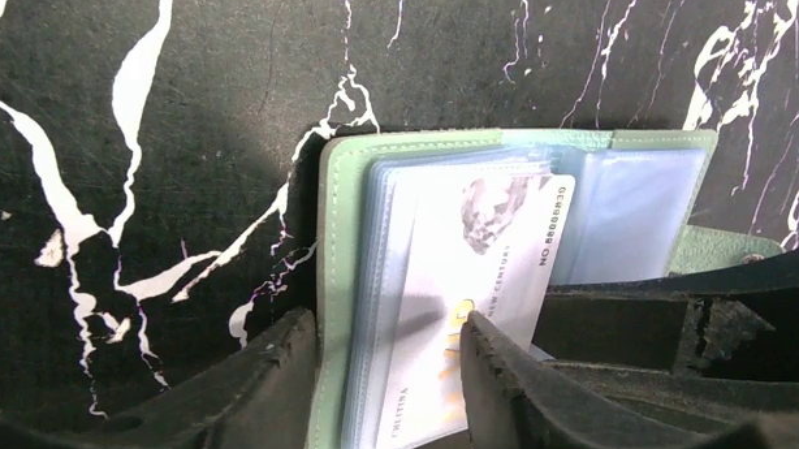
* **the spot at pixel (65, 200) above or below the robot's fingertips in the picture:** above
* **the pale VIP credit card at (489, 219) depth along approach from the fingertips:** 2.1 centimeters
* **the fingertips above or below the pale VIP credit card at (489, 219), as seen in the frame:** below
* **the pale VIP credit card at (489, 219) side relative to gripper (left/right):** right
